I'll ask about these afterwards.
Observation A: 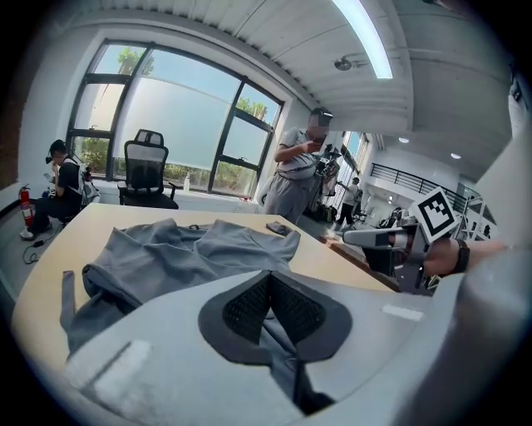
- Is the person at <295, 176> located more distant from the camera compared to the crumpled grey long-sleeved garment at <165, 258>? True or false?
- true
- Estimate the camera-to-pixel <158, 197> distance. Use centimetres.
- 112 centimeters
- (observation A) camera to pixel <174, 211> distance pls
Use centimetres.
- 44 centimeters
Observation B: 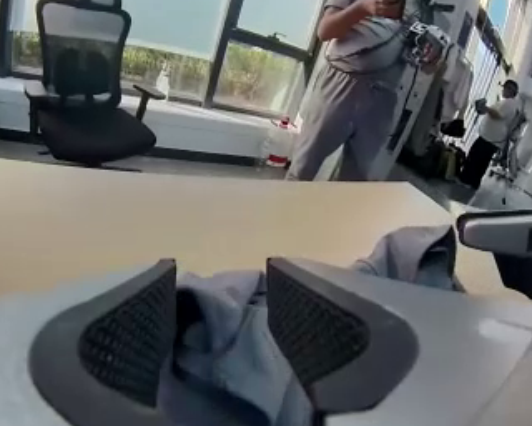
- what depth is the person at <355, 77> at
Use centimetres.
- 96 centimeters
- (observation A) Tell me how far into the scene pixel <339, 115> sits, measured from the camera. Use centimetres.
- 218 centimeters
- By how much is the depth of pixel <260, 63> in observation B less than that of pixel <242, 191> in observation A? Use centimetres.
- 63 centimeters
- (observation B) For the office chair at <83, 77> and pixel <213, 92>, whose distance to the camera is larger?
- pixel <213, 92>
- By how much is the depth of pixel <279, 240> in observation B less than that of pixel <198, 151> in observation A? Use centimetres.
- 139 centimeters
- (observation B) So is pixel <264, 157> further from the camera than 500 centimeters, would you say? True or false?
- false
